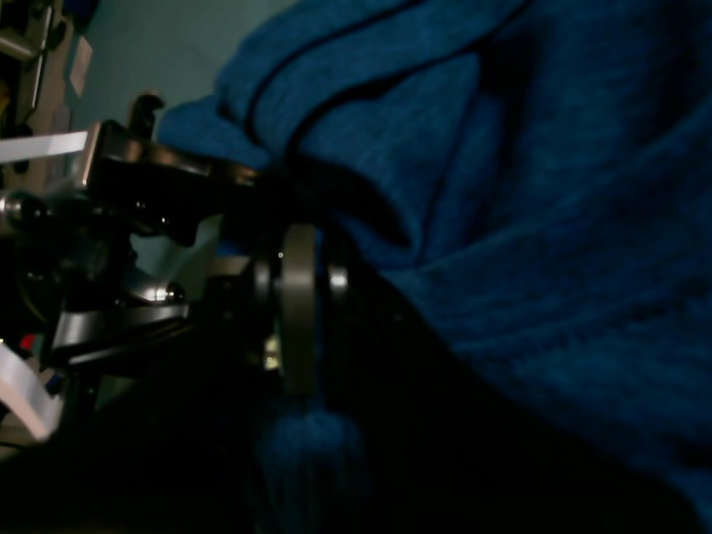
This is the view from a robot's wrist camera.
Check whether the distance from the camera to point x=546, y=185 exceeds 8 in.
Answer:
nope
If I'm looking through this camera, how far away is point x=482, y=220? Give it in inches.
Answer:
5.1 in
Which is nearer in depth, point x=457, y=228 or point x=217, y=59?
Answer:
point x=457, y=228
